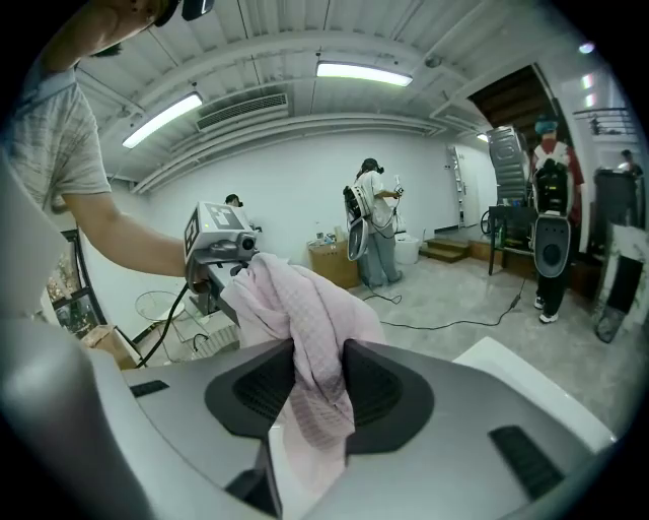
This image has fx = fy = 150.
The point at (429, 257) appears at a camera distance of 240 cm.
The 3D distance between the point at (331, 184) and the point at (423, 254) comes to 211 cm.
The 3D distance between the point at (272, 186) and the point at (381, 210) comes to 181 cm.
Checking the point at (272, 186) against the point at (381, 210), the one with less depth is the point at (381, 210).
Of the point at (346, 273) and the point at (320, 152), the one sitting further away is the point at (320, 152).
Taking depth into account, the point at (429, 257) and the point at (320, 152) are 266 cm apart.
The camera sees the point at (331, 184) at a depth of 243 cm.
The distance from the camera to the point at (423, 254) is 252 cm.
